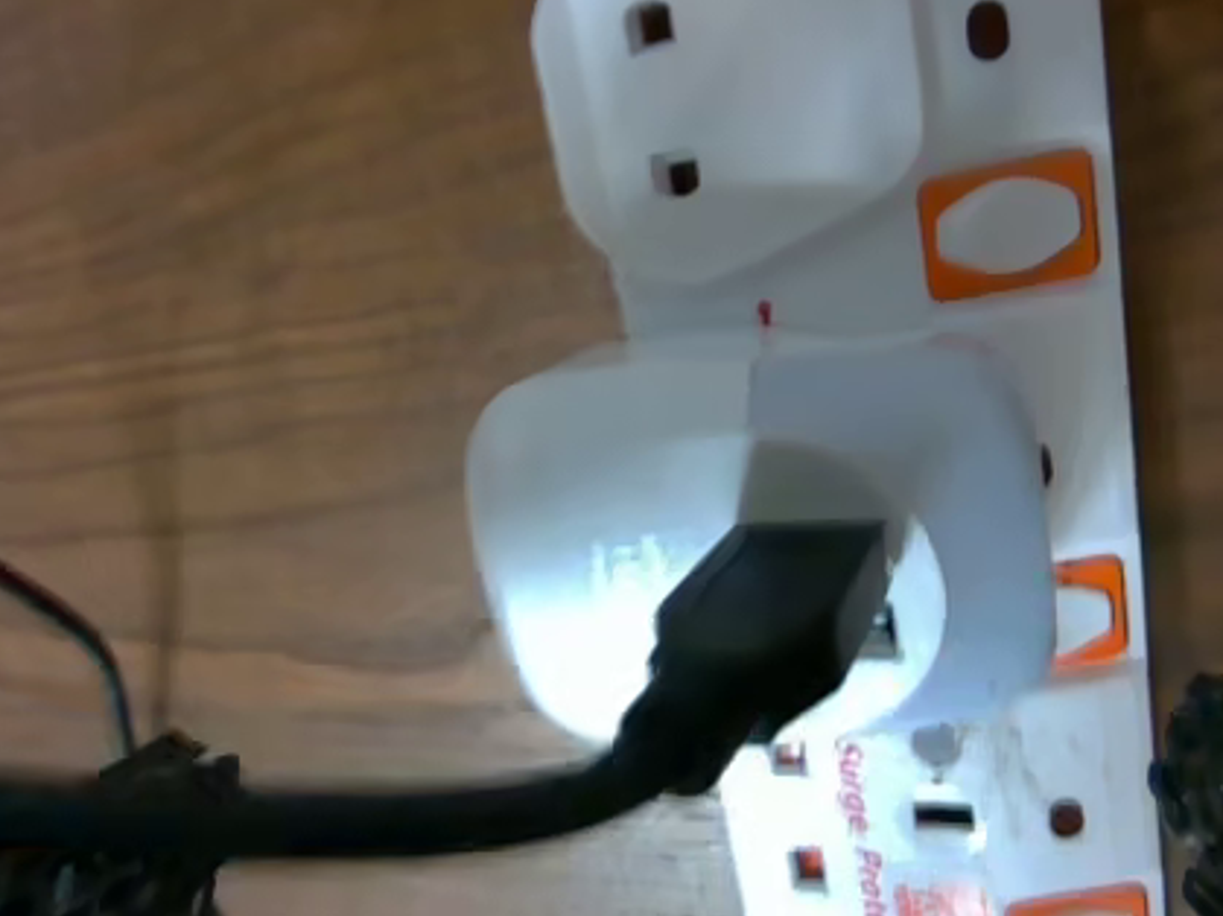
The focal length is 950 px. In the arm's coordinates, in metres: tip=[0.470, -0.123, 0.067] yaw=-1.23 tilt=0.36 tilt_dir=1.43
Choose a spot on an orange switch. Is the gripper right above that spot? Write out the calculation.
Orange switch: pixel (1087, 611)
Going straight down, the gripper lands at: (791, 528)
Gap right in the image ≈ 0.045 m
Gap up in the image ≈ 0.002 m
Image right, in the arm's axes = (cos(yaw), sin(yaw)) = (cos(-1.23), sin(-1.23)) = (0.334, -0.942)
Image up, in the arm's axes = (-sin(yaw), cos(yaw)) = (0.942, 0.334)
Move = gap right * image right + gap up * image up = 0.045 * (0.334, -0.942) + 0.002 * (0.942, 0.334) = (0.017, -0.042) m
New position = tip + move = (0.470, -0.123) + (0.017, -0.042) = (0.487, -0.165) m
Distance to move = sqrt(0.017^2 + (-0.042)^2) = 0.045 m
Lined up (within 0.02 m)? 0.045 >= 0.02, so no
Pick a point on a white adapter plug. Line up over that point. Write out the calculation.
White adapter plug: pixel (599, 558)
Going straight down, the gripper lands at: (791, 528)
Gap right in the image ≈ -0.011 m
Gap up in the image ≈ 0.017 m, ignoring height (the point only appears below the landing spot because of the viewpoint)
Image right, in the arm's axes = (cos(yaw), sin(yaw)) = (cos(-1.23), sin(-1.23)) = (0.334, -0.942)
Image up, in the arm's axes = (-sin(yaw), cos(yaw)) = (0.942, 0.334)
Move = gap right * image right + gap up * image up = -0.011 * (0.334, -0.942) + 0.017 * (0.942, 0.334) = (0.012, 0.016) m
New position = tip + move = (0.470, -0.123) + (0.012, 0.016) = (0.482, -0.107) m
Distance to move = sqrt(0.012^2 + 0.016^2) = 0.02000 m
Lined up already (within 0.02 m)? 0.02000 >= 0.02, so no
